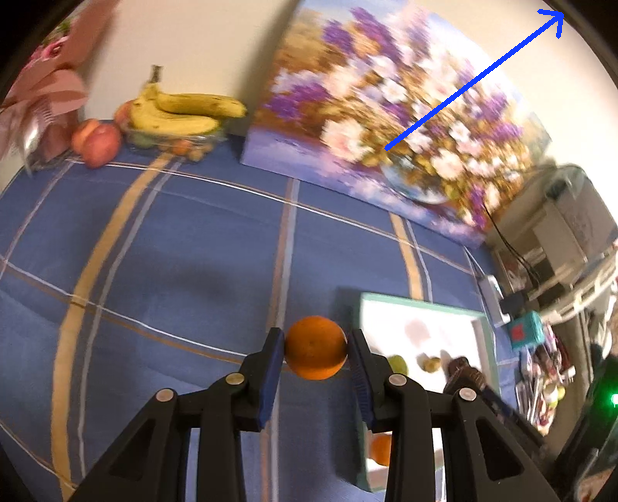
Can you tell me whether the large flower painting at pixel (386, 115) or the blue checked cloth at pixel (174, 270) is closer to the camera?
the blue checked cloth

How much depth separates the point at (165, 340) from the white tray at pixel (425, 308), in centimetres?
12.4 cm

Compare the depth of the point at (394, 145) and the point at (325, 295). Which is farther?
the point at (394, 145)

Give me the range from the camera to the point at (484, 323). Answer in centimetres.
34.6 cm

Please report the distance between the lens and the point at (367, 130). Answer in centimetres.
32.0 cm

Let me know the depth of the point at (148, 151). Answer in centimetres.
29.4 cm

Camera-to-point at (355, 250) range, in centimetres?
33.8 cm

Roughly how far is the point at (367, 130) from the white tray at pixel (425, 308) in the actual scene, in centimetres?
28.6 cm

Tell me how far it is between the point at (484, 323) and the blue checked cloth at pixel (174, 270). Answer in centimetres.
49.2 cm

